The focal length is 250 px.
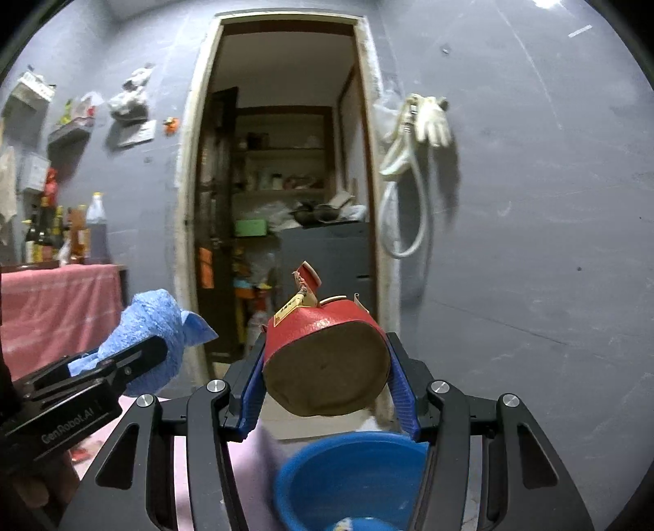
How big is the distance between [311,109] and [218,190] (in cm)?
118.5

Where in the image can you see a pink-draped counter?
[57, 311]

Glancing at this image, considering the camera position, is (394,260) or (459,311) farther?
(394,260)

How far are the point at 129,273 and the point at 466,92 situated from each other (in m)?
1.20

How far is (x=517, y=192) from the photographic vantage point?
0.41 metres

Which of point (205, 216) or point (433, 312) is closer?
point (433, 312)

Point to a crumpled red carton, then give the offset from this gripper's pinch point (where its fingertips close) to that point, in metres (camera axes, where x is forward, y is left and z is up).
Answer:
(327, 360), offset (-0.040, 0.000, 0.004)

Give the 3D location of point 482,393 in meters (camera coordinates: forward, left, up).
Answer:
(0.515, -0.421, -0.325)

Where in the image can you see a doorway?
(286,204)

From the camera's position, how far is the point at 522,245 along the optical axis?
0.41 meters

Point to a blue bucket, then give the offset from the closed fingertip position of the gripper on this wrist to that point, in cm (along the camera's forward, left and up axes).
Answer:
(352, 474), offset (24.7, -5.3, -36.4)

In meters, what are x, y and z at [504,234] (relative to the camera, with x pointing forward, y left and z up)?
(0.463, -0.410, 0.086)

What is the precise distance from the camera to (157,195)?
2.283 feet

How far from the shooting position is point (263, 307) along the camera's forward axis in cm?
170.1

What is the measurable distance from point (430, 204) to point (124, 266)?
1.08 meters

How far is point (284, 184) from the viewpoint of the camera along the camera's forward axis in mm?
2029

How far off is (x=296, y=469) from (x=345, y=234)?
1048 mm

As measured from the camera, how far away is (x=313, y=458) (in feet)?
1.13

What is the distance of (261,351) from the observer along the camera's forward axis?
96 mm

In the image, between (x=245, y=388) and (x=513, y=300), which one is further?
(x=513, y=300)

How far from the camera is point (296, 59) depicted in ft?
4.22
